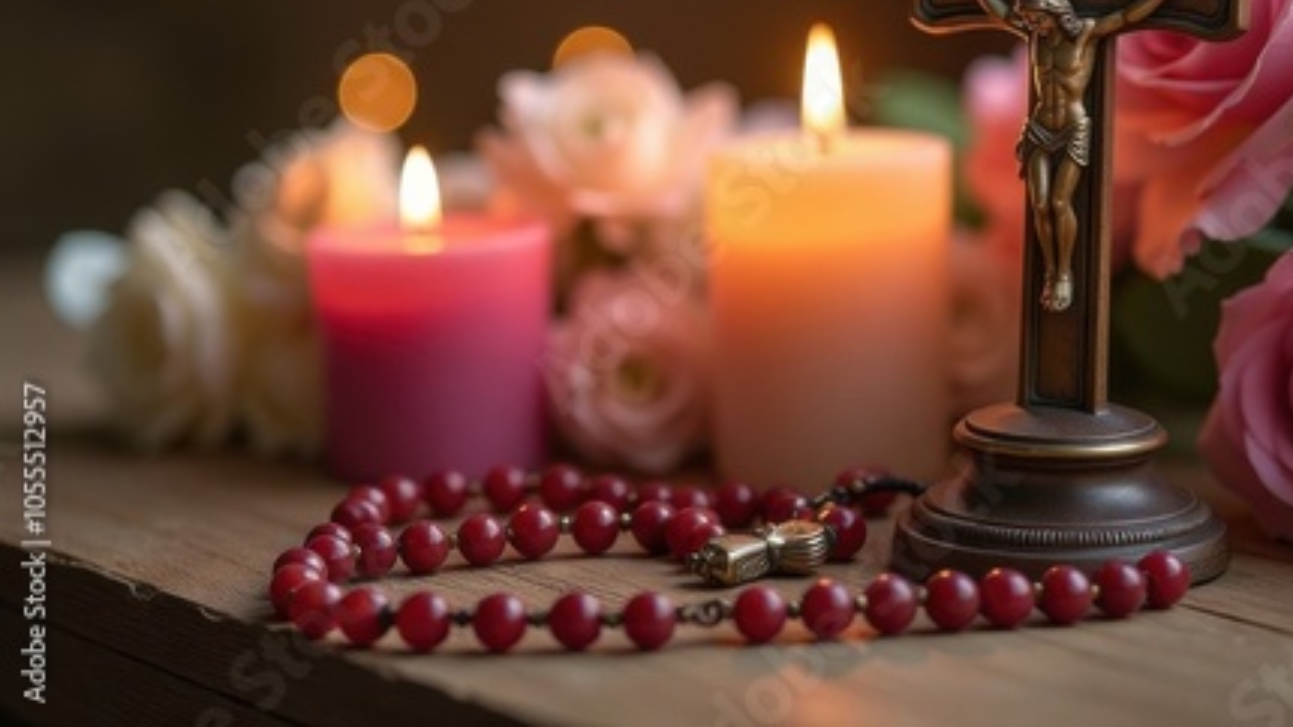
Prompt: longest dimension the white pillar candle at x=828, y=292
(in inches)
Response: 3.9 inches.

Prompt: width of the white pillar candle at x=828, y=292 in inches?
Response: 2.0 inches.

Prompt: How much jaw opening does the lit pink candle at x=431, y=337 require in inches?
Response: 1.9 inches.

